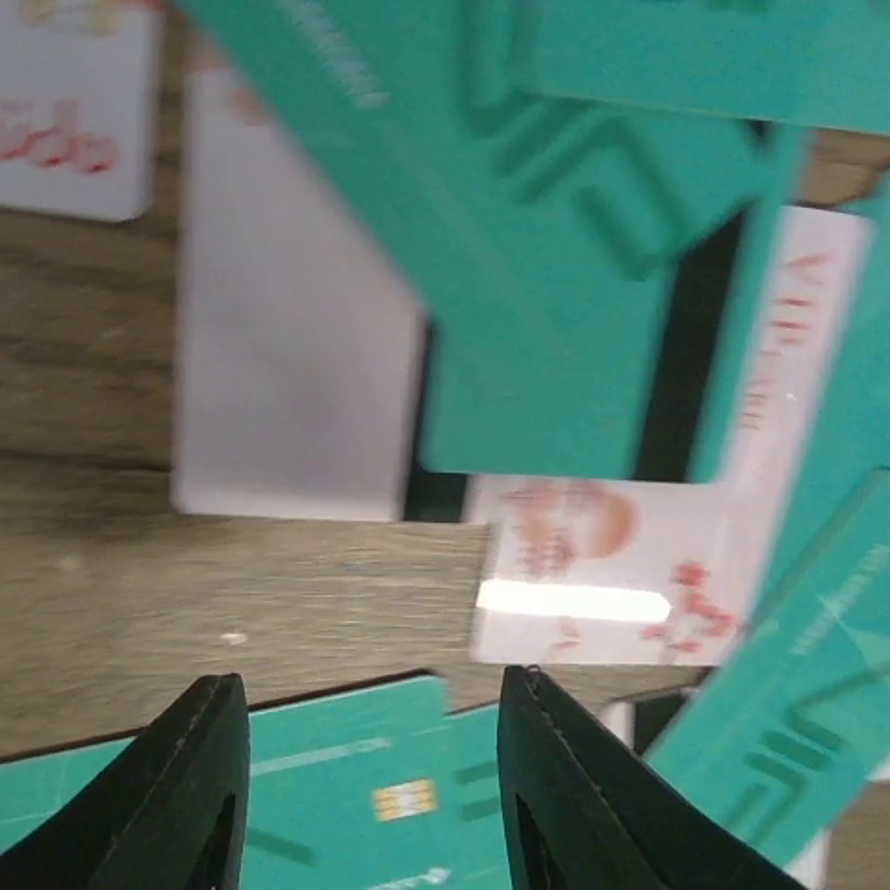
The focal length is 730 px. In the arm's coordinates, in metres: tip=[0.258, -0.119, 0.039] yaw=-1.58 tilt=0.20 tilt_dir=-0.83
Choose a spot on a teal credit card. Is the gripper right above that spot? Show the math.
Teal credit card: at (781, 740)
Where the gripper would land: (346, 595)
Error right in the image: about 0.092 m
Error up in the image: about -0.043 m
Image right, in the arm's axes = (cos(yaw), sin(yaw)) = (cos(-1.58), sin(-1.58)) = (-0.009, -1.000)
Image up, in the arm's axes = (-sin(yaw), cos(yaw)) = (1.000, -0.009)
Move = error right * image right + error up * image up = 0.092 * (-0.009, -1.000) + (-0.043) * (1.000, -0.009) = (-0.044, -0.092) m
Goal = tip + move = (0.258, -0.119) + (-0.044, -0.092) = (0.214, -0.211) m
Length of the move = sqrt((-0.044)^2 + (-0.092)^2) = 0.102 m
Lined up (within 0.02 m)? 0.102 >= 0.02, so no
